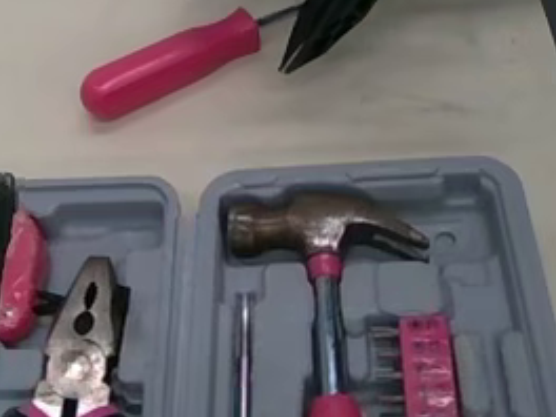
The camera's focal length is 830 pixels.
Question: Please compute the straight-line distance between point x=89, y=287 and point x=293, y=87. Report lengths in millimetres.
Answer: 131 mm.

Question: which of point x=293, y=87 and point x=386, y=405 does the camera see from farther away
Answer: Point x=293, y=87.

Question: Point x=388, y=43 and point x=232, y=359: which is further from the camera?
Answer: Point x=388, y=43.

Question: I'd like the distance from the camera to point x=493, y=121. Report lengths in millimetres.
Answer: 352 mm.

Question: Is point x=371, y=97 at less than 800 mm from the camera? True or false?
Answer: True.

Question: What distance is point x=89, y=287 from the camera at? Report lengths in millimetres.
Answer: 306 mm.

Question: Measure point x=232, y=359 to point x=388, y=43, straight line. Report lengths in millimetres.
Answer: 171 mm.

